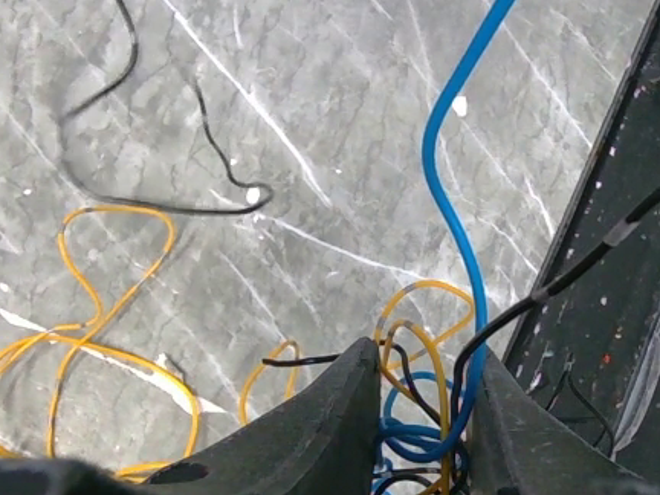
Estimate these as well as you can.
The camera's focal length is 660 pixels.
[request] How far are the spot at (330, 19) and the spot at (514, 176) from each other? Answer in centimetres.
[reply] I'd say 11.2 centimetres.
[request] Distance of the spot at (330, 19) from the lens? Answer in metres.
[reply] 0.306 metres or so.
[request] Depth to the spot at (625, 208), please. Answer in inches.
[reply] Approximately 12.7 inches.
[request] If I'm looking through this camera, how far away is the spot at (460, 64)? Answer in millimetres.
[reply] 311 millimetres, roughly.
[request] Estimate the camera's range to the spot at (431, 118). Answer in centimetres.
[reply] Roughly 30.5 centimetres.
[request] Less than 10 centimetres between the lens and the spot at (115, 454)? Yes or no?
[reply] no
